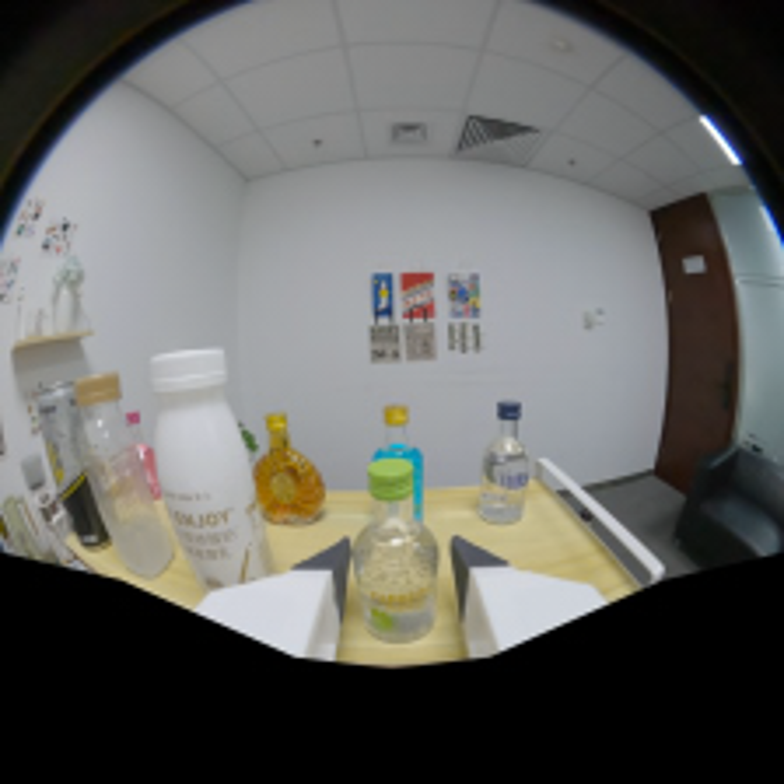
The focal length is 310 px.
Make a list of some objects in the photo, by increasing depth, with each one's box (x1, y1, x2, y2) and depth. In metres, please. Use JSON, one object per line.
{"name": "white plastic bottle", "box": [150, 350, 270, 588], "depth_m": 0.110}
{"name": "clear bottle green cap", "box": [368, 458, 413, 500], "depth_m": 0.113}
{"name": "clear bottle blue cap", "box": [497, 399, 522, 420], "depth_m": 0.218}
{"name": "glass bottle gold cap", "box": [385, 402, 410, 427], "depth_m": 0.219}
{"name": "blue liquid bottle", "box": [374, 406, 424, 522], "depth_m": 0.221}
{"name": "glass bottle gold cap", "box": [266, 413, 287, 430], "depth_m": 0.225}
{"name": "amber liquor bottle", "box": [256, 413, 326, 525], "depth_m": 0.228}

